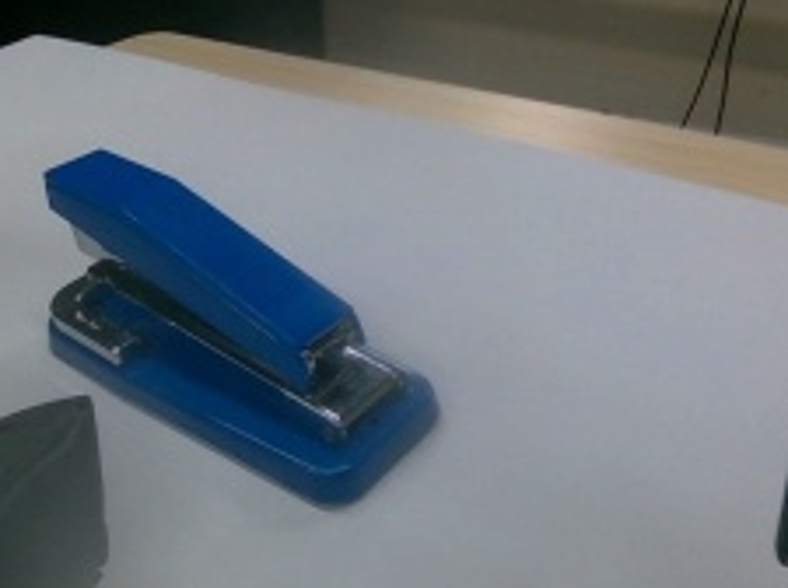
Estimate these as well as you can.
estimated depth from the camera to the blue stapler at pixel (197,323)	22 centimeters.
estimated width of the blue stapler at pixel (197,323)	6 centimeters.
